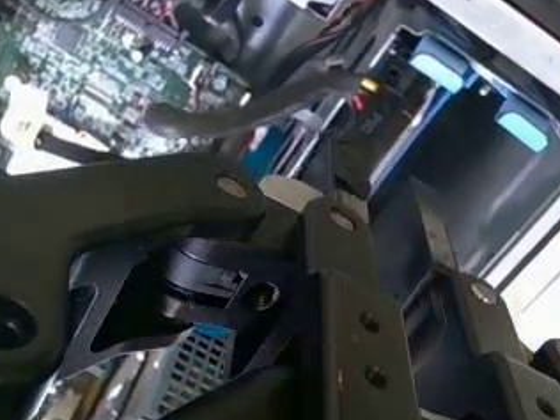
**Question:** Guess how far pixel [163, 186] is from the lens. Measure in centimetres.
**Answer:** around 10.2 centimetres

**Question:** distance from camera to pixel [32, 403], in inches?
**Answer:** around 2.7 inches

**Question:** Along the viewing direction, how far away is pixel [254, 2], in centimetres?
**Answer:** around 34.2 centimetres

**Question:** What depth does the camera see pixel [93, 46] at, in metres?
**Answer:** around 0.350 metres

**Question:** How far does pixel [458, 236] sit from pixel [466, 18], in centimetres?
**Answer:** around 10.2 centimetres

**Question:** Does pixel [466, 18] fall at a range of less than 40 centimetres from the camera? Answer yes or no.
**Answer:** yes

